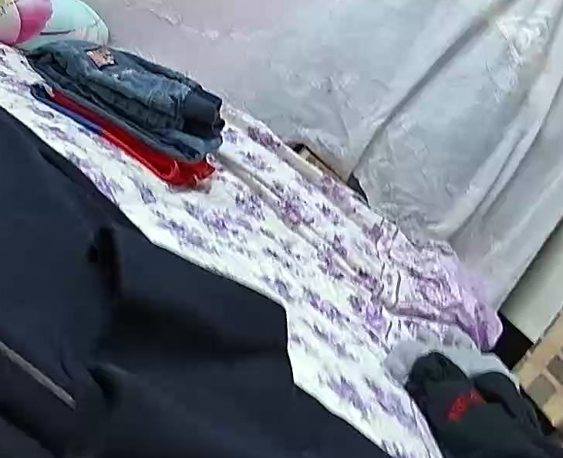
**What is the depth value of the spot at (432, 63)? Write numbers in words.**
thirty-six inches

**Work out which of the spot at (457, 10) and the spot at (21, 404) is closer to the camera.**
the spot at (21, 404)

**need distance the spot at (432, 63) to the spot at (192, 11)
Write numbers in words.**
twenty inches

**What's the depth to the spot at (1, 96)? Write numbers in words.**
seventeen inches

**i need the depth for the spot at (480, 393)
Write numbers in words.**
eighteen inches

